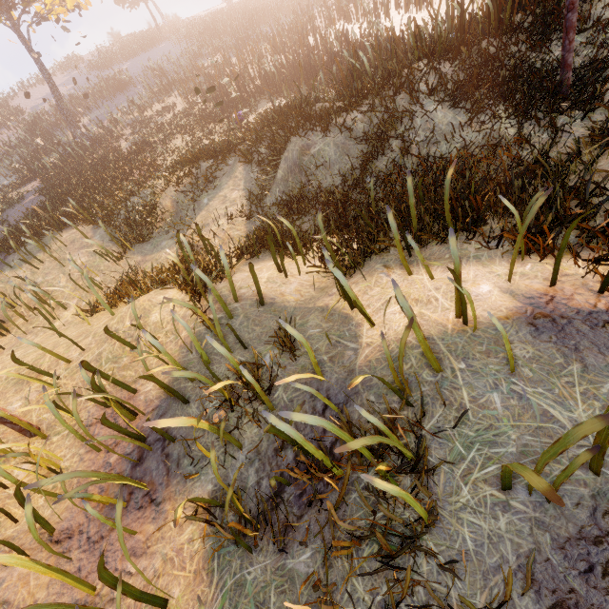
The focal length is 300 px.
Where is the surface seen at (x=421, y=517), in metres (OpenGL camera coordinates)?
(0.74, -1.36, -1.94)

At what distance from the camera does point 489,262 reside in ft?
11.3

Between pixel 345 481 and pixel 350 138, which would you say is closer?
pixel 345 481

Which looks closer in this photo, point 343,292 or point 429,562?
point 429,562

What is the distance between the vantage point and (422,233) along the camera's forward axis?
4102 mm

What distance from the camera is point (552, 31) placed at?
565cm

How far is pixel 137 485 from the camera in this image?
3043 mm

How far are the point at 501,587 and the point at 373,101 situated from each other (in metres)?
7.90

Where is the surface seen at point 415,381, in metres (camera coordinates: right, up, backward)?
(1.01, -0.70, -2.77)

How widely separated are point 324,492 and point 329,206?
592 centimetres

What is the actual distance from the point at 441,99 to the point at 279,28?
59.4 ft

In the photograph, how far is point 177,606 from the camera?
7.60 feet

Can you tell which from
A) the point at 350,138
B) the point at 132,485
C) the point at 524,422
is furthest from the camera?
the point at 350,138

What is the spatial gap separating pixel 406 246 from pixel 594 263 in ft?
6.16

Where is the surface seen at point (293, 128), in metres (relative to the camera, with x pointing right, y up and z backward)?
(-0.27, 4.41, -7.65)

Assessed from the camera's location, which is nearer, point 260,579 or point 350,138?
point 260,579

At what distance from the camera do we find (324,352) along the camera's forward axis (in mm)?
3627

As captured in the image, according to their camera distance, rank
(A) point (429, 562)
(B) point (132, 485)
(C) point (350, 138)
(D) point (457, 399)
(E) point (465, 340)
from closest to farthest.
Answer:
1. (A) point (429, 562)
2. (D) point (457, 399)
3. (E) point (465, 340)
4. (B) point (132, 485)
5. (C) point (350, 138)

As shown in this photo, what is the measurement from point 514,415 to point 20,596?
4.51 m

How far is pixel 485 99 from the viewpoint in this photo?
6074mm

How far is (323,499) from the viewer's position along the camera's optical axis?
2.52 metres

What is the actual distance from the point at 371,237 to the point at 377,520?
3931 millimetres

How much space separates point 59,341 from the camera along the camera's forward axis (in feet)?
19.8
